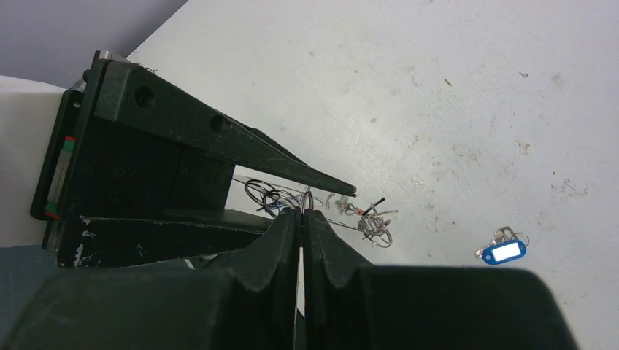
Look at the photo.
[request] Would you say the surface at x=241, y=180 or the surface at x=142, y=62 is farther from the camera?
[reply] surface at x=142, y=62
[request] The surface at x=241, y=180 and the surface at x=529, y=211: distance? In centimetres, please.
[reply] 37.2
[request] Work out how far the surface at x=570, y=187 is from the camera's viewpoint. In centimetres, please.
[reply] 37.3
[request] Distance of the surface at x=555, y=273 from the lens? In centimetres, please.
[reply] 36.2
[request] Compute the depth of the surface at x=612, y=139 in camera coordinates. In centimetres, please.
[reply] 37.3
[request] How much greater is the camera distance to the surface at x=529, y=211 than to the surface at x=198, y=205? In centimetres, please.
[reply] 20.9
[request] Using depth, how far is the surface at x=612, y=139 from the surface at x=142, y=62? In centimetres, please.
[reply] 67.1
